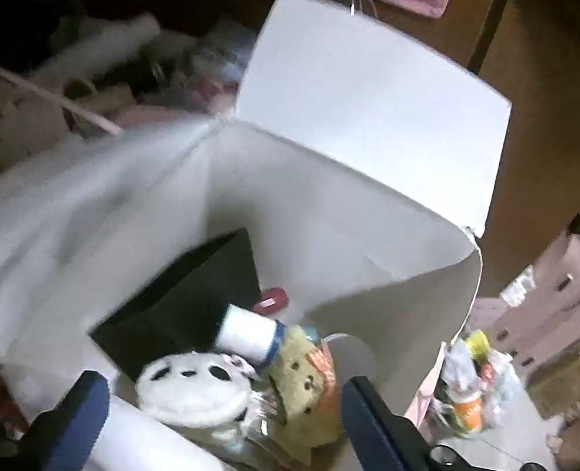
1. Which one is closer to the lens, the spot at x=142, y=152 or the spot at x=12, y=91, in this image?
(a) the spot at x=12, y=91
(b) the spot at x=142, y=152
b
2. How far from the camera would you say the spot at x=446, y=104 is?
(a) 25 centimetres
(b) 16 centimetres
b
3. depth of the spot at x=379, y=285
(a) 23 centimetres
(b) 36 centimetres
a
